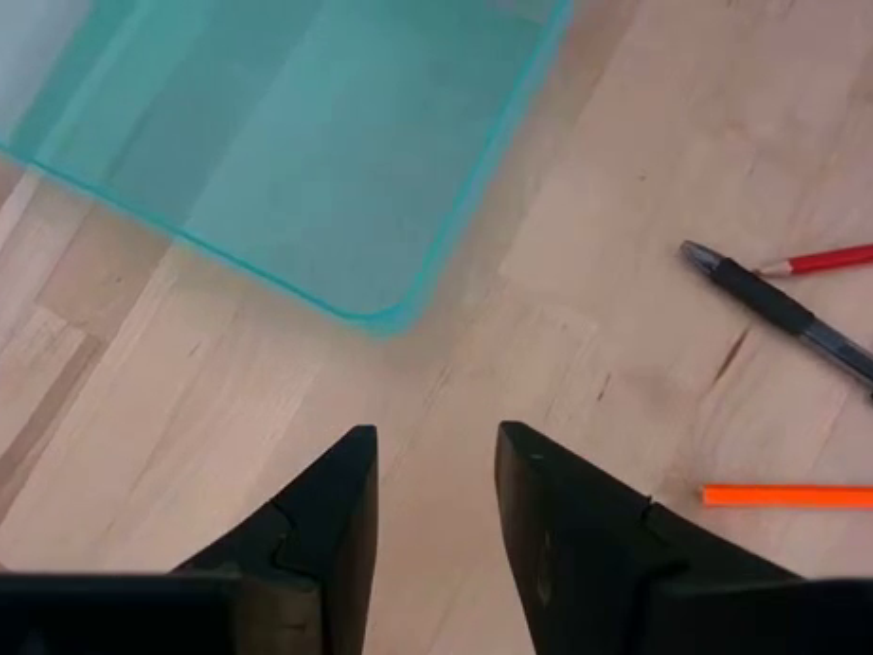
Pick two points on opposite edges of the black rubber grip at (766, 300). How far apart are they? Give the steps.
Physical size ≈ 3.9 cm
Edges: (718, 267), (805, 327)
Size in pixels = √((805 - 718)² + (327 - 267)²) = 106 px
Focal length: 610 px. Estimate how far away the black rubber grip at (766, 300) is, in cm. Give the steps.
Depth = focal length × physical size / size in pixels = 610 × 3.9 / 106 = 22.4 cm
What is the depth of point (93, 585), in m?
0.035
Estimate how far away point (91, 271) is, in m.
0.294
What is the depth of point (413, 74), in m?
0.290
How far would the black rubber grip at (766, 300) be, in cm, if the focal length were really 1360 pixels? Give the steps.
Depth = focal length × physical size / size in pixels = 1360 × 3.9 / 106 = 50.0 cm
